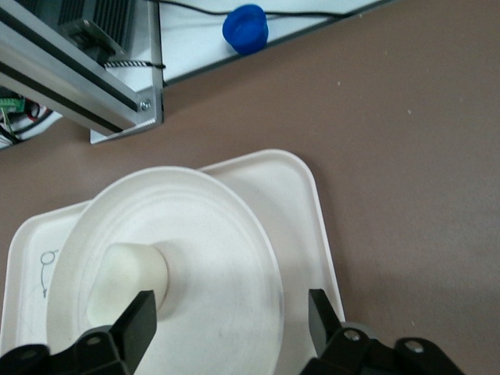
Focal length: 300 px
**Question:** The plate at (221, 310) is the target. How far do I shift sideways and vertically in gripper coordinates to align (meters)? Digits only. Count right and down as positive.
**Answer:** [-0.011, 0.035]

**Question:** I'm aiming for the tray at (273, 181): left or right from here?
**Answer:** right

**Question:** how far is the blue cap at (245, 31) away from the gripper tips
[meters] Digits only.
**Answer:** 0.235

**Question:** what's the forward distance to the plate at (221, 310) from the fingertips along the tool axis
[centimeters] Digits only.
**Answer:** 5.2

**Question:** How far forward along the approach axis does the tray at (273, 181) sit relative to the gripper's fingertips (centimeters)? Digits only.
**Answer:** 7.4

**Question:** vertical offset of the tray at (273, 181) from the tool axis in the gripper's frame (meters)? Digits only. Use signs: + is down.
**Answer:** -0.057

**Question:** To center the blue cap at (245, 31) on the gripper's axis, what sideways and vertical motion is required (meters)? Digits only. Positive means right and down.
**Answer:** [0.006, -0.190]

